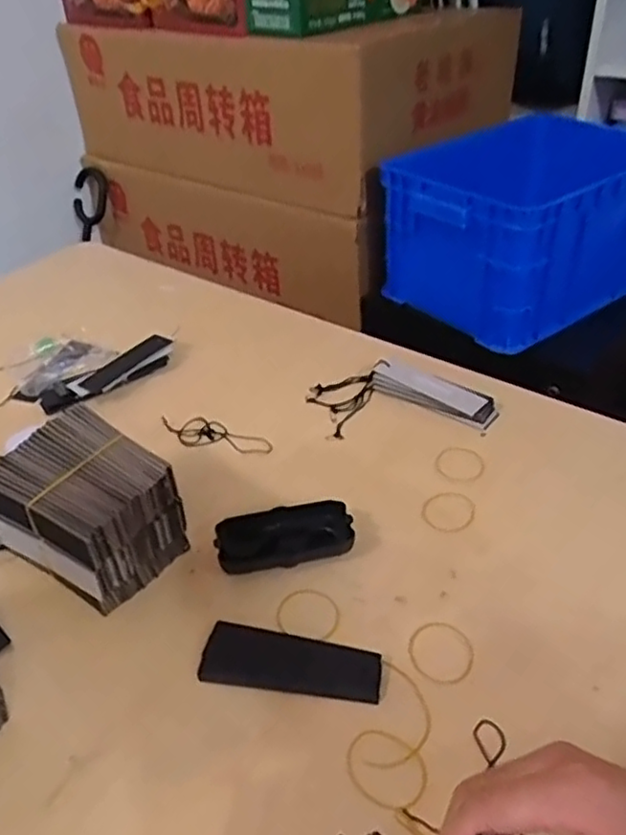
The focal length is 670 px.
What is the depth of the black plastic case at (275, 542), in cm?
56.0
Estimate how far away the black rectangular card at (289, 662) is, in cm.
47.9
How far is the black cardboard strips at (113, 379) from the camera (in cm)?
78.3
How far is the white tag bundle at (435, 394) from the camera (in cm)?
70.9
